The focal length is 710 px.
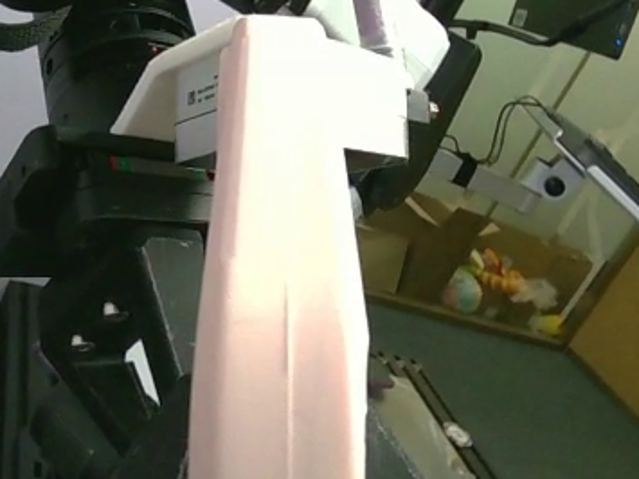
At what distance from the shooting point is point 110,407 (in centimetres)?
19.6

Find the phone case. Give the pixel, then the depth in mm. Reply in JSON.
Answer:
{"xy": [278, 323], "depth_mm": 69}

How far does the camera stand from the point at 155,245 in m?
0.18

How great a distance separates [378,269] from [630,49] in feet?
4.92

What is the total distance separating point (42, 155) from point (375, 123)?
8.4cm

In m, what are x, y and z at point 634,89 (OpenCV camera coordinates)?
(1.447, -0.695, 3.311)

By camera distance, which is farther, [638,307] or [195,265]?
[638,307]

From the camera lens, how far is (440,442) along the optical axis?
89.9 centimetres

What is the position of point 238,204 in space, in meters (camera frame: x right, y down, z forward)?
(-0.009, -0.004, 0.076)

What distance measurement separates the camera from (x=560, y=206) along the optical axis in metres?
3.58

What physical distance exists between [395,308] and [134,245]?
131.55 inches

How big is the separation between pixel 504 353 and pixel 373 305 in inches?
29.88

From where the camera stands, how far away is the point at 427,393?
1.00 metres

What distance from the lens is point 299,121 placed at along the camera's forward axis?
0.276 ft

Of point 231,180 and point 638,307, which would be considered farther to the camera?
point 638,307

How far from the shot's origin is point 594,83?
3.22 m

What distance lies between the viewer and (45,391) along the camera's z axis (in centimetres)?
61.9

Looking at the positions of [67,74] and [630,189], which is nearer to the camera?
[67,74]
